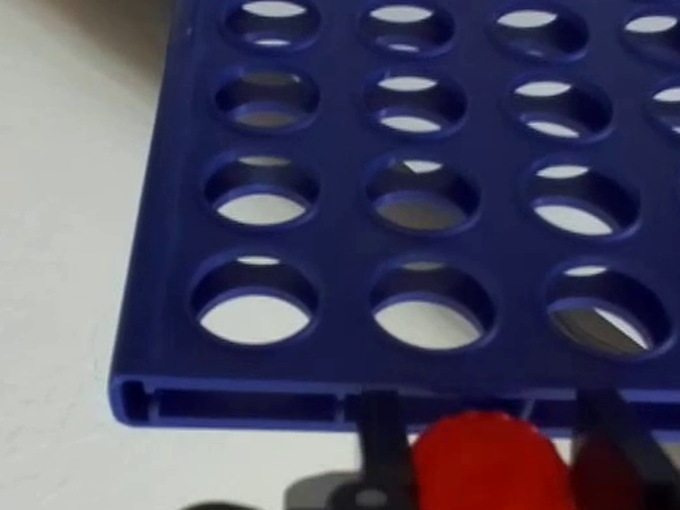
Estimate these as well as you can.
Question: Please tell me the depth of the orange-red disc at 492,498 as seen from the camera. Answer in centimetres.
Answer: 15.1

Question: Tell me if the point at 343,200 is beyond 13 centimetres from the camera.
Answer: Yes

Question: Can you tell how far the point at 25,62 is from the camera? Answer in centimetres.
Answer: 35.1

